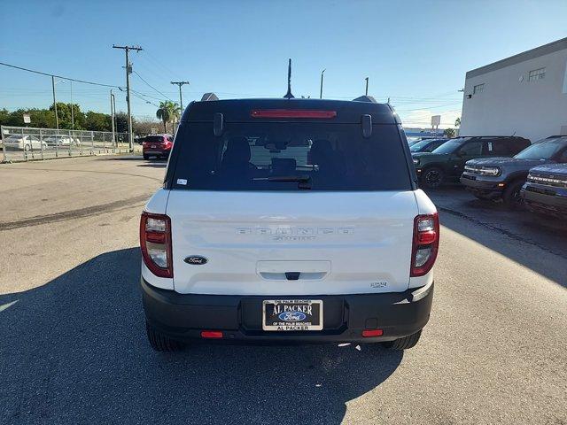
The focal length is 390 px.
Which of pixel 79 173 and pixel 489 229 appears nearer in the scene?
pixel 489 229

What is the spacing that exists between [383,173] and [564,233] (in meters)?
6.78

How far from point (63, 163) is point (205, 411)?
24563mm

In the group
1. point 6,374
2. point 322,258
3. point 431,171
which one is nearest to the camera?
point 322,258

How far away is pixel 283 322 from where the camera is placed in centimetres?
239

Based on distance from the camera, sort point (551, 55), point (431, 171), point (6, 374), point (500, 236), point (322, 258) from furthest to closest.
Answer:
point (551, 55) → point (431, 171) → point (500, 236) → point (6, 374) → point (322, 258)

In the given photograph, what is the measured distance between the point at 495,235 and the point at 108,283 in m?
6.60

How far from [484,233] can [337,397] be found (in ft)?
19.6

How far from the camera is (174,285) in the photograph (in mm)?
2393

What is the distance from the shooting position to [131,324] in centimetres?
353

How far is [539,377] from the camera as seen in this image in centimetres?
282

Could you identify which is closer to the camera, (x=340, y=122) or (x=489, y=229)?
(x=340, y=122)

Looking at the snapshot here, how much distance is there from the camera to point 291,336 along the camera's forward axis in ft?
7.82

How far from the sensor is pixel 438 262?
5.53 metres

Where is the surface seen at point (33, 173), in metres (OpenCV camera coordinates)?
(-10.84, -1.71, 16.73)

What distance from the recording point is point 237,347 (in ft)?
10.4

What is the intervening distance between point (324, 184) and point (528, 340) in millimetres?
2432

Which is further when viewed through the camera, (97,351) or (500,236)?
(500,236)

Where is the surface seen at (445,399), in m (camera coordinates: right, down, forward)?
(1.07, 1.24, 2.56)

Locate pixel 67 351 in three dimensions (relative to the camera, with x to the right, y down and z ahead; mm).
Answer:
(-1720, 1105, 3082)

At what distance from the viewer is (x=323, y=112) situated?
2.60 meters

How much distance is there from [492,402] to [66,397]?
9.14 ft

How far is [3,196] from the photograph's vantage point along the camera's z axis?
10.6m
